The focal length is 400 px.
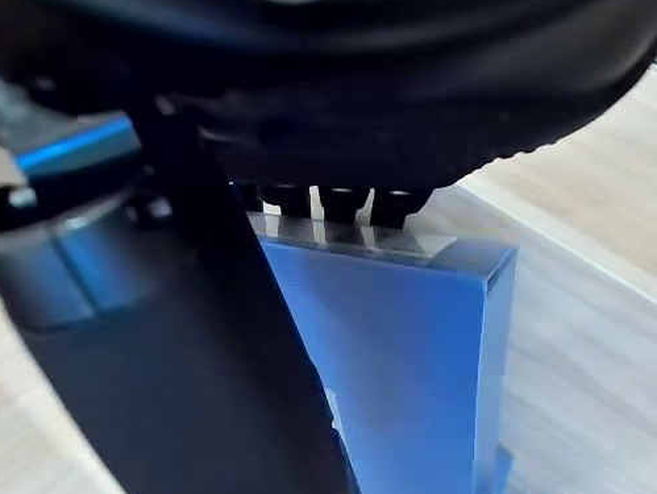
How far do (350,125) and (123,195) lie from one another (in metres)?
0.032

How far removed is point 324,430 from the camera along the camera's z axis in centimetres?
7.3

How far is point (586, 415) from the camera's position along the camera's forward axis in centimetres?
18.2

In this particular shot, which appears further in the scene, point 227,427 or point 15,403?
point 15,403

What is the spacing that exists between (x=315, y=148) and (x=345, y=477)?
64 millimetres

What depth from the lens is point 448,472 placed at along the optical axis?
15.4 centimetres

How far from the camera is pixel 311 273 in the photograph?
129mm

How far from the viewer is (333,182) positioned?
8.1cm

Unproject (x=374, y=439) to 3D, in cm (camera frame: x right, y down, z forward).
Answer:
(1.9, 8.1, 16.2)

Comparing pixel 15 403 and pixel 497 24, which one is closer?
pixel 497 24

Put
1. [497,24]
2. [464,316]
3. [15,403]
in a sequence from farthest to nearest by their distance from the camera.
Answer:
1. [15,403]
2. [464,316]
3. [497,24]

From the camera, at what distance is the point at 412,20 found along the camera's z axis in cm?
4.4

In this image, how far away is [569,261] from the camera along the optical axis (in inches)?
5.92

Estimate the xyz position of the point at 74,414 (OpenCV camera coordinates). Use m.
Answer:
(-0.037, 0.024, 0.057)

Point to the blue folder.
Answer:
(415, 390)

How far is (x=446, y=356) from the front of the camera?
0.425ft

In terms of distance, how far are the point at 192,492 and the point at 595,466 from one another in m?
0.213

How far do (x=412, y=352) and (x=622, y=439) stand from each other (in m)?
0.128
